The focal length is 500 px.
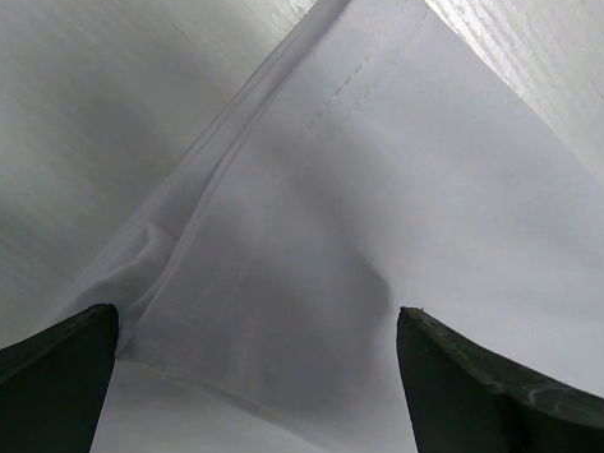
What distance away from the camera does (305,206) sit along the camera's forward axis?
0.148 metres

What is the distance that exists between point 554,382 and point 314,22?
98mm

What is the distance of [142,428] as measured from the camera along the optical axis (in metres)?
0.173

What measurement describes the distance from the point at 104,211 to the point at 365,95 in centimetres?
8.0

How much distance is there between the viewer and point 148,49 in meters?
0.128

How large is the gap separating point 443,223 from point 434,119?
0.032m

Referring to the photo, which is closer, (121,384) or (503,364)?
(503,364)

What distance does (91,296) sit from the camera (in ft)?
0.486

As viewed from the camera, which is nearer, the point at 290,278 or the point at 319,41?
the point at 319,41

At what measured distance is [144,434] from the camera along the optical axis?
0.174 meters

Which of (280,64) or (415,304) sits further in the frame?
(415,304)

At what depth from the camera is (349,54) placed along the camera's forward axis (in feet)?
0.439

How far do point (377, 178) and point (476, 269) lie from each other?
0.046 meters

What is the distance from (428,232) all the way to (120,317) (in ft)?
0.321

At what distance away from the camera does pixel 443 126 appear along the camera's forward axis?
0.143 m

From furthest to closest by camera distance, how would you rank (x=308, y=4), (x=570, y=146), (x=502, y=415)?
(x=570, y=146)
(x=308, y=4)
(x=502, y=415)

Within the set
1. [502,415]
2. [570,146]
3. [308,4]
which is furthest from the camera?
[570,146]

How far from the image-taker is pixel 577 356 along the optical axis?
0.585ft

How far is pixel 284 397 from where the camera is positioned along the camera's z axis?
16.9 cm

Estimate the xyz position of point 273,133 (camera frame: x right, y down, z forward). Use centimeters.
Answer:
(-0.8, -2.5, 13.9)

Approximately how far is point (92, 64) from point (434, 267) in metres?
0.114

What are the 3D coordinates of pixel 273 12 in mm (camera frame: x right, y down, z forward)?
(-7, -53, 128)

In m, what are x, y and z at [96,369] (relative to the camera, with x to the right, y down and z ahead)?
(-0.055, 0.038, 0.129)
